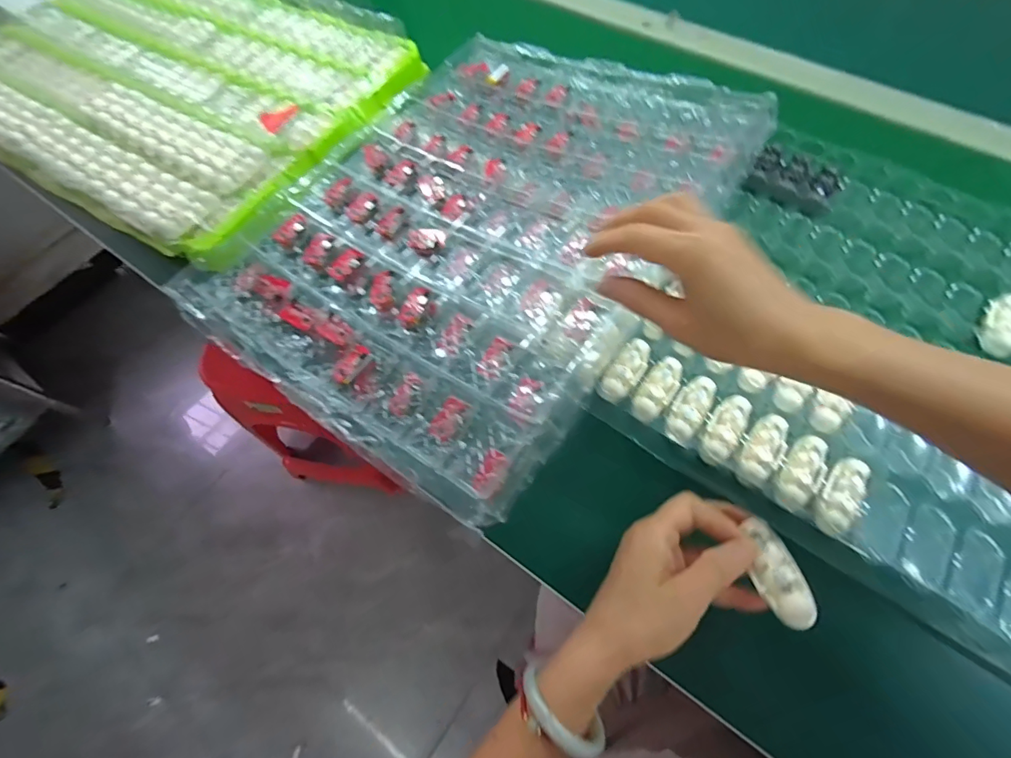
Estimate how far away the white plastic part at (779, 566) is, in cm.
26.8
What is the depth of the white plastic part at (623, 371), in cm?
38.8
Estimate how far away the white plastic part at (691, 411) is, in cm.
37.3
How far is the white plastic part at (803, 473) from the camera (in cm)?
34.8
